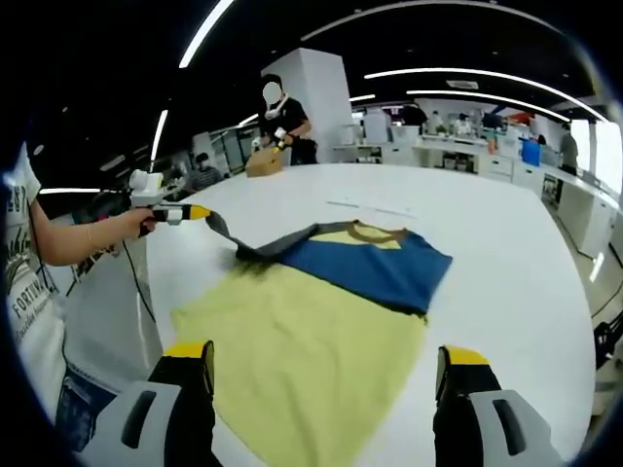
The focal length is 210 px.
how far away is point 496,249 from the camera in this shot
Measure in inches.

About 11.5 inches.

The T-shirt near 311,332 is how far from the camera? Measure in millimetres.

Maybe 241 millimetres.

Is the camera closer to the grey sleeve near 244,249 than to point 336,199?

yes

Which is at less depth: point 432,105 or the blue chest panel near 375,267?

I'd say the blue chest panel near 375,267.

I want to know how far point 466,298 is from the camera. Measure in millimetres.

That's 230 millimetres.

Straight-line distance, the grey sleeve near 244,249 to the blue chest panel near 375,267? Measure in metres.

0.287 metres or so.

